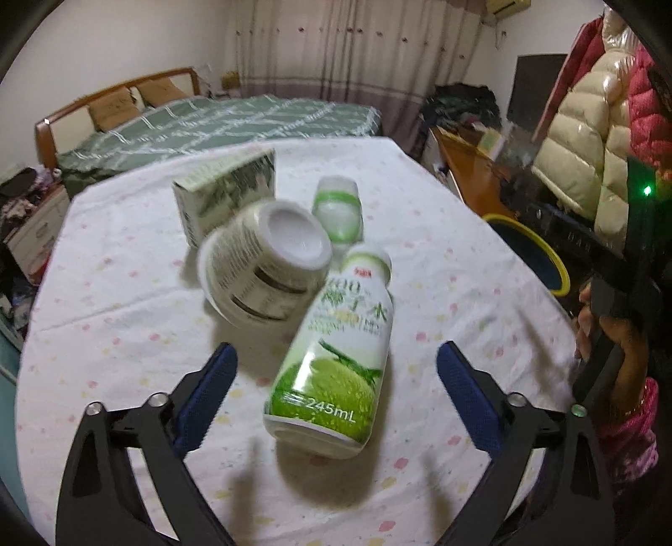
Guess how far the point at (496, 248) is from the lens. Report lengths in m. 0.295 m
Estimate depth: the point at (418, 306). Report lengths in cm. 21.3 cm
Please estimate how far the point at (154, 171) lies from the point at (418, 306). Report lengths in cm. 42.8 cm
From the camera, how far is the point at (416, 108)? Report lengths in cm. 232.0 cm
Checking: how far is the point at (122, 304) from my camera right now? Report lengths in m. 0.174 m
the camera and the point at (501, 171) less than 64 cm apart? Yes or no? no
